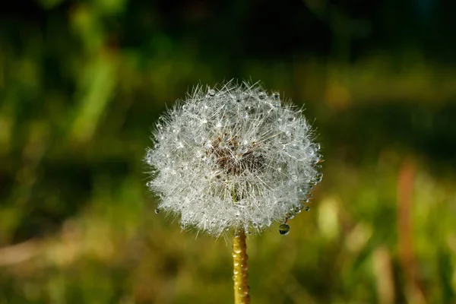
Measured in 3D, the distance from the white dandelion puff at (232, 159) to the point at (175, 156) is 2 centimeters.
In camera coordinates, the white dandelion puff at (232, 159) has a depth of 20 centimeters.
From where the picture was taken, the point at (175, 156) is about 21 centimeters away.
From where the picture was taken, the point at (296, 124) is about 21 centimeters away.
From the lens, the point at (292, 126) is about 21 centimeters away.
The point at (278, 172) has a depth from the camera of 20 centimeters.
